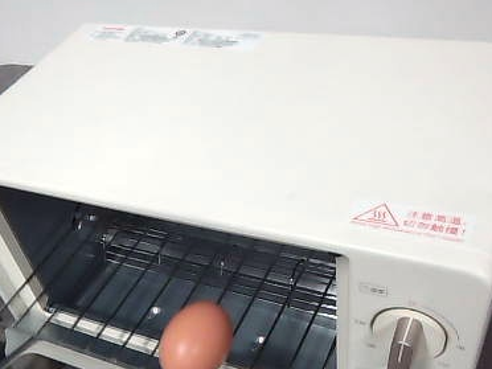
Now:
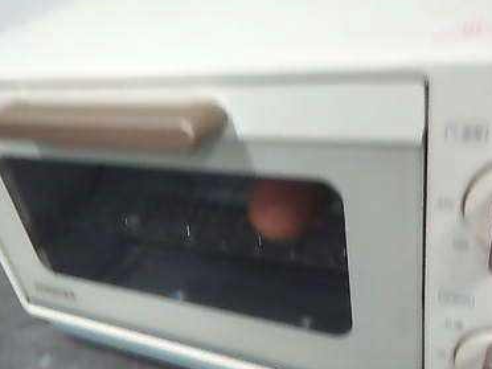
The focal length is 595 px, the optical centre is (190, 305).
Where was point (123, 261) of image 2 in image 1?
[100, 273]
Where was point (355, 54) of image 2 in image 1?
[298, 227]
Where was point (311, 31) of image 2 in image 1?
[265, 181]
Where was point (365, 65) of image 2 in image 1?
[305, 240]
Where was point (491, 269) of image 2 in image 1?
out of view
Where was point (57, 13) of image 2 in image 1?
[35, 80]
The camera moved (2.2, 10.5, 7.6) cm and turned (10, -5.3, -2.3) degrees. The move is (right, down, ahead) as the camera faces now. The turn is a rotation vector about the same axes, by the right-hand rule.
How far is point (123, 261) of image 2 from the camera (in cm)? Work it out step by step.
Match in image 1: (100, 273)
Lens distortion: small
Corrected for the turn = (100, 273) rotated by (-10, 5.3, 2.3) degrees = (155, 375)
Disparity in y = 375 − 261 = 114 px
Pixels from centre = 375 − 305 = 70 px
Depth = (focal length × move down − pixels from centre × move ahead) / disparity = (595 × 10.5 − 70 × 7.6) / 114 = (6247.5 − 532) / 114 = 5715.5 / 114 = 50.1 cm
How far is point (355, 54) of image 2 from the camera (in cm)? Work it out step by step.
Match in image 1: (298, 227)
Lens distortion: small
Corrected for the turn = (298, 227) rotated by (-10, 5.3, 2.3) degrees = (356, 336)
Disparity in y = 336 − 54 = 282 px
Pixels from centre = 336 − 305 = 31 px
Depth = (focal length × move down − pixels from centre × move ahead) / disparity = (595 × 10.5 − 31 × 7.6) / 282 = (6247.5 − 235.6) / 282 = 6011.9 / 282 = 21.3 cm
